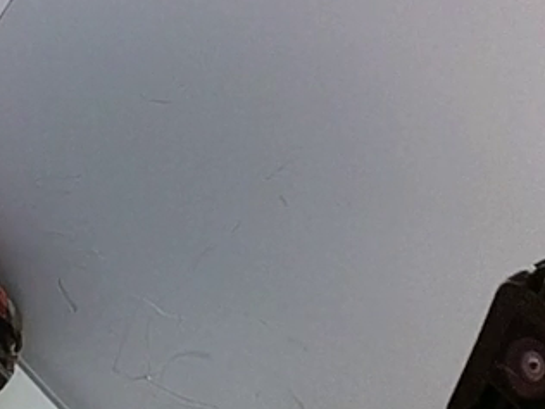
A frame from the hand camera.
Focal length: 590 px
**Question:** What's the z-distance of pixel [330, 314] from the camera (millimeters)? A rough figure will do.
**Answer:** 622 mm.

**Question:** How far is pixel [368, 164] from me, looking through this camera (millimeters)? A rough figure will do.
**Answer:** 593 mm.

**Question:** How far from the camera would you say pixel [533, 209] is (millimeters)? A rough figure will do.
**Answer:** 559 mm.

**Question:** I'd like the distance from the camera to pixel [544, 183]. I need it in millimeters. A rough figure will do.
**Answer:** 553 mm.

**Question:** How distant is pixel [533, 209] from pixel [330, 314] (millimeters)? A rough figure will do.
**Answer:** 239 mm.

